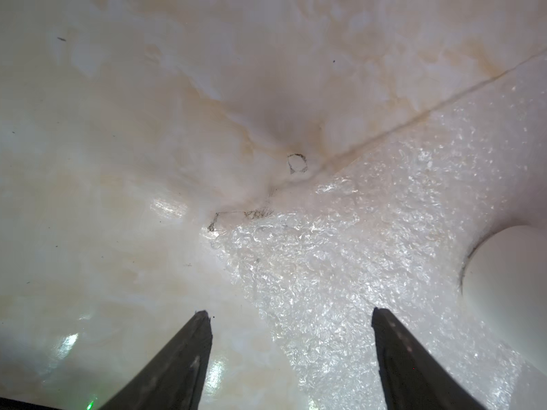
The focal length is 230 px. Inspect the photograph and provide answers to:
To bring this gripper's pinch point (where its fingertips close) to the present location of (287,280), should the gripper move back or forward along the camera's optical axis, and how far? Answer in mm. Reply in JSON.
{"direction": "forward", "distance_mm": 69}

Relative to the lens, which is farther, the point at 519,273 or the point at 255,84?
the point at 519,273

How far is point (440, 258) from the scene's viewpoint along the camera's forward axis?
0.579 feet

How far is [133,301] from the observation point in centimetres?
15.7

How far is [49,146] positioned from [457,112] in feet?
0.79

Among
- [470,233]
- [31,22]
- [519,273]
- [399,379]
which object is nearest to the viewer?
[399,379]

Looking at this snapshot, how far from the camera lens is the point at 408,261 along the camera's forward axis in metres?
0.17

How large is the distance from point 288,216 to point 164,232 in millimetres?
77

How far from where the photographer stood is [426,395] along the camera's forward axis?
0.06 metres

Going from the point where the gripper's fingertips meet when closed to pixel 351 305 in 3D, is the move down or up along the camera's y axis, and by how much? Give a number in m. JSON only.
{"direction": "down", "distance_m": 0.026}

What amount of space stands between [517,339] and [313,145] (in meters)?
0.19

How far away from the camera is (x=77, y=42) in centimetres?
11.3

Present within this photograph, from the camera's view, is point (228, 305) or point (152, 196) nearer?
point (152, 196)

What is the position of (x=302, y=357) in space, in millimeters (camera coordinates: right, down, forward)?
(24, 116, 189)

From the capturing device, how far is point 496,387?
9.31 inches

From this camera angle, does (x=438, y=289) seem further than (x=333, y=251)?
Yes

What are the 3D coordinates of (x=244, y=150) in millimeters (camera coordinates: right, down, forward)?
(-17, -30, 136)

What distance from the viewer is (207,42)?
118mm

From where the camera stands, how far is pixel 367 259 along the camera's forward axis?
0.552 ft

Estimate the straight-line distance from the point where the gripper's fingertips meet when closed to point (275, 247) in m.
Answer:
0.06

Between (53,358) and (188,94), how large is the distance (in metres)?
0.18

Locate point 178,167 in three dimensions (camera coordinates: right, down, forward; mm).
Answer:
(-54, -20, 135)

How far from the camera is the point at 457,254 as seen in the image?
177mm

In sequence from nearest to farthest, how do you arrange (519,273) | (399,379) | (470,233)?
(399,379), (519,273), (470,233)

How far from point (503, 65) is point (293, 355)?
244 millimetres

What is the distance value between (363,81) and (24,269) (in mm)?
223

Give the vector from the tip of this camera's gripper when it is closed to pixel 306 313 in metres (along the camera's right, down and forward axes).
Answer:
(0.020, 0.029, 0.080)
